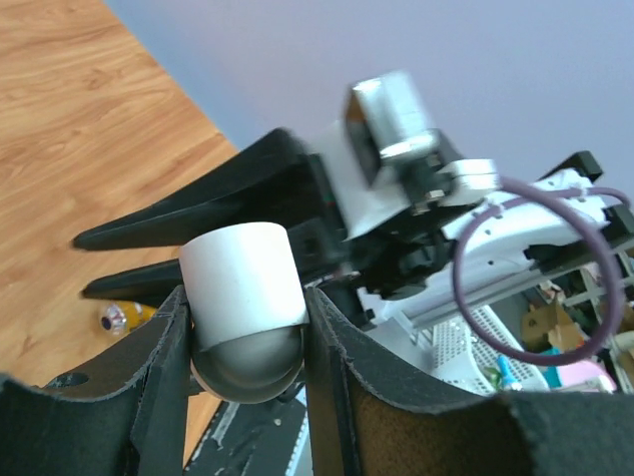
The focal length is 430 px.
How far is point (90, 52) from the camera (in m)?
0.661
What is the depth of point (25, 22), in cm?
60.4
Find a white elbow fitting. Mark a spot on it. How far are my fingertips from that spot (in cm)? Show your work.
Where the fingertips would meet: at (251, 295), depth: about 14.9 cm
White elbow fitting: at (236, 261), depth: about 11.6 cm
Ahead = object depth - fingertip depth = 11.6 - 14.9 = -3.3 cm
Right of the fingertips: about -0.4 cm
Down from the fingertips: about -1.3 cm
Distance = sqrt(ahead^2 + right^2 + down^2) = sqrt((-3.3)^2 + (-0.4)^2 + (-1.3)^2) = 3.6 cm
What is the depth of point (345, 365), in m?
0.084
